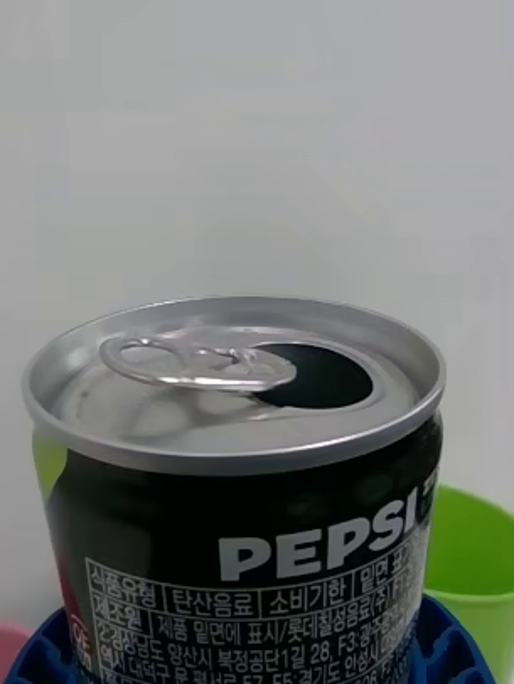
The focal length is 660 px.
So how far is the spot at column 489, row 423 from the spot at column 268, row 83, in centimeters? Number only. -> 44.9
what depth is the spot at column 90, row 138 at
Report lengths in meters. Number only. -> 0.316
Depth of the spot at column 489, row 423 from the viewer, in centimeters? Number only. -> 68.4
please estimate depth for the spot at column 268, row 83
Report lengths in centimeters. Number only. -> 37.8
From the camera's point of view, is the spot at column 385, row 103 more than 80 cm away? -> No
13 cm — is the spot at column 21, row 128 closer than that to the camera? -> No
